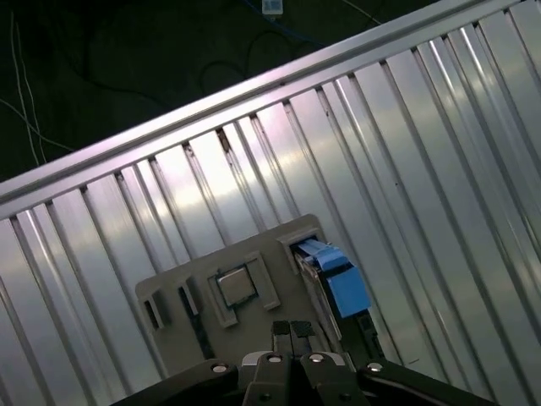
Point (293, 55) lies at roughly 122.8 cm from the camera.
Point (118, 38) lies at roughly 119.8 cm from the camera.
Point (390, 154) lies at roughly 37.6 cm from the camera.
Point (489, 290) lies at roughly 37.3 cm from the camera.
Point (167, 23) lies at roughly 120.4 cm from the camera.
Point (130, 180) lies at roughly 36.4 cm from the camera.
